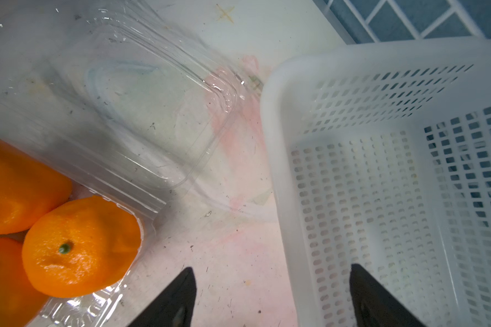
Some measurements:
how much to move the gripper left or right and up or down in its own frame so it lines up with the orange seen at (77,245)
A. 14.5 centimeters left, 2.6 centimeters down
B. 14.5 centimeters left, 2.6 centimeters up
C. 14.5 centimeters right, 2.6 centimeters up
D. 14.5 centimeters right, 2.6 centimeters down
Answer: A.
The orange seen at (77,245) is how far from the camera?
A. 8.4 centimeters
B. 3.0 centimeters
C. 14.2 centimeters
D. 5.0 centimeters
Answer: C.
